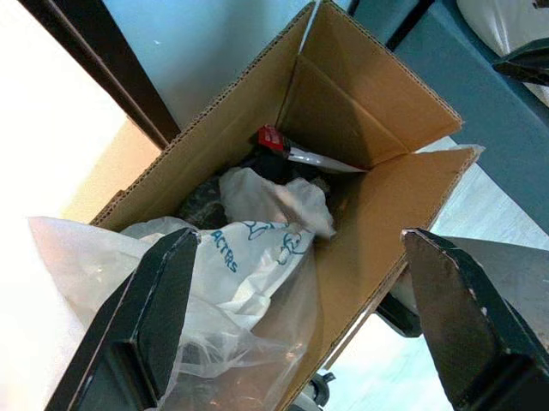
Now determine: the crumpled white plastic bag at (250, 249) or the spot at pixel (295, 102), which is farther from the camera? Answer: The spot at pixel (295, 102).
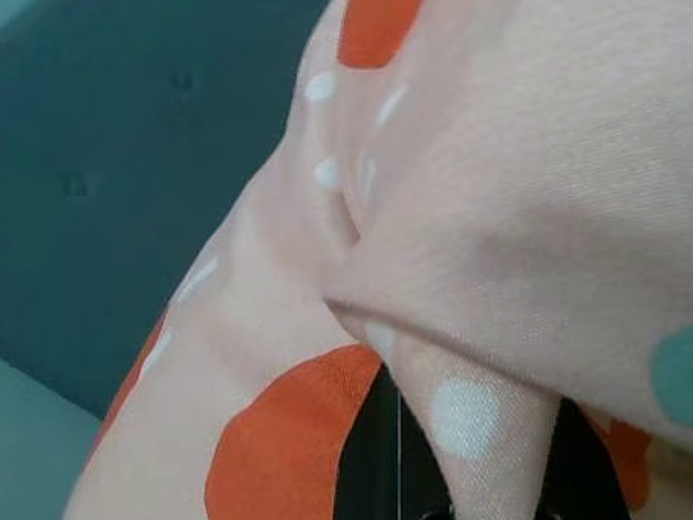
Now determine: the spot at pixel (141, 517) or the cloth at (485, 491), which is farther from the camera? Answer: The spot at pixel (141, 517).
